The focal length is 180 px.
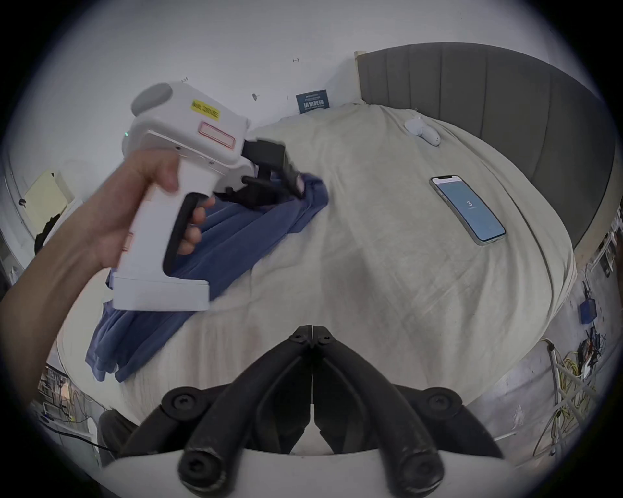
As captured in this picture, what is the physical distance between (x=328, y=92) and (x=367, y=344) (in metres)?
1.185

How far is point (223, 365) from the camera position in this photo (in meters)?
0.153

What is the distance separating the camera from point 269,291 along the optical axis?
0.197 m

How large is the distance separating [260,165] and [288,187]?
0.159 ft

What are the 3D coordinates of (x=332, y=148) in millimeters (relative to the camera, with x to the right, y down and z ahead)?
(48, -225, 373)

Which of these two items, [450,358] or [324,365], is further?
[450,358]

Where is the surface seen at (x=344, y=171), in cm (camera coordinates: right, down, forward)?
(5.9, -14.0, 31.0)

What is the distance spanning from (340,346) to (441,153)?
0.434 metres

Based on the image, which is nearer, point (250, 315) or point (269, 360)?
point (269, 360)

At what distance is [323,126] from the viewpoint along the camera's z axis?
49.8 centimetres

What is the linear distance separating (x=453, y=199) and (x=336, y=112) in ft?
2.139

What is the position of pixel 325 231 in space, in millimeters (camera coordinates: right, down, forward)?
(19, -23, 234)

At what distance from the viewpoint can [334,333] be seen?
0.159 metres

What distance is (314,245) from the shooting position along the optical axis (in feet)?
0.734

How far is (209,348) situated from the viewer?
166mm

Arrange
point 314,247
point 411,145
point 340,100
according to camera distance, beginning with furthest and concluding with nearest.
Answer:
point 340,100
point 411,145
point 314,247

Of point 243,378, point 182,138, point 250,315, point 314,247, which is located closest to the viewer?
point 243,378

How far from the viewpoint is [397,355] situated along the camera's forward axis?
0.134 meters

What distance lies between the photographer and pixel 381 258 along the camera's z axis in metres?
0.195

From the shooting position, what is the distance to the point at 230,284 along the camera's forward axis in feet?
0.700

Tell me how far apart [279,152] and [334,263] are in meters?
0.138

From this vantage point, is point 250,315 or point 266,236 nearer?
point 250,315

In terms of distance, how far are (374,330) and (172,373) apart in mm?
245
